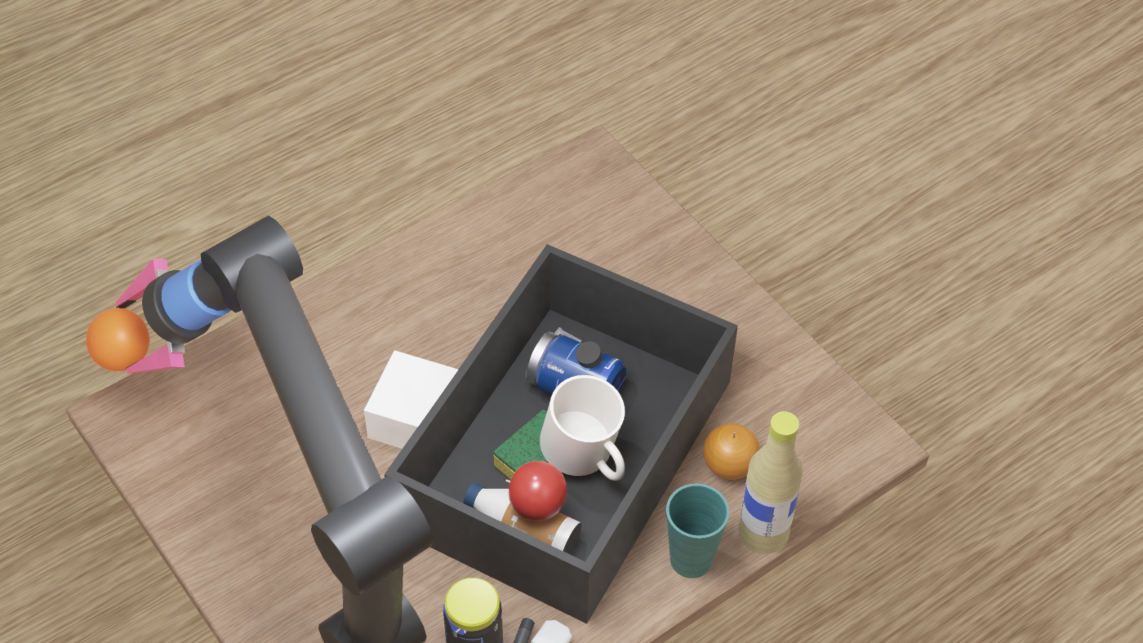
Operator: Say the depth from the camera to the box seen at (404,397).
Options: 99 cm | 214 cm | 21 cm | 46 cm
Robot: 214 cm
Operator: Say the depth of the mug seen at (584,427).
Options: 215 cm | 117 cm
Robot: 215 cm
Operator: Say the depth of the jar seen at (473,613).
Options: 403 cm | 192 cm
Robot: 192 cm
